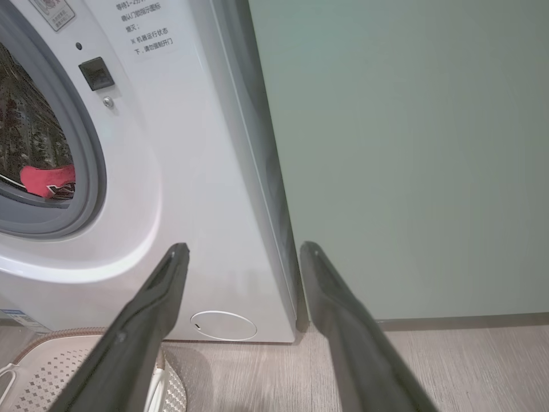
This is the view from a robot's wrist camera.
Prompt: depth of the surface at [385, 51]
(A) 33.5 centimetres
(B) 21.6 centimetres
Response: (B) 21.6 centimetres

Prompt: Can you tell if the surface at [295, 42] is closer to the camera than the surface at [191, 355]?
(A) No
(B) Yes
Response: (B) Yes

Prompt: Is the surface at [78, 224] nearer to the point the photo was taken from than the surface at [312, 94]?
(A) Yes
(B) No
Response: (B) No

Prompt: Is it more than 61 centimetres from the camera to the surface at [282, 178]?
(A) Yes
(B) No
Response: (B) No

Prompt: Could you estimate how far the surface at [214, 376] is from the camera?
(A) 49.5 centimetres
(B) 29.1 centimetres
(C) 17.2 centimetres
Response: (A) 49.5 centimetres

